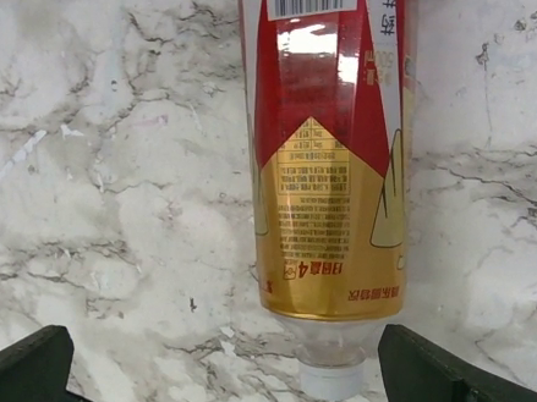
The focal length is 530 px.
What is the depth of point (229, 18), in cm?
26.7
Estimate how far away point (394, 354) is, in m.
0.136
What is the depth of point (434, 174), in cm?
24.5
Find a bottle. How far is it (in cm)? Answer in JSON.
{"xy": [327, 22], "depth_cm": 18.6}
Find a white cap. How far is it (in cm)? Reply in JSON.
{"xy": [330, 385], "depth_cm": 23.8}
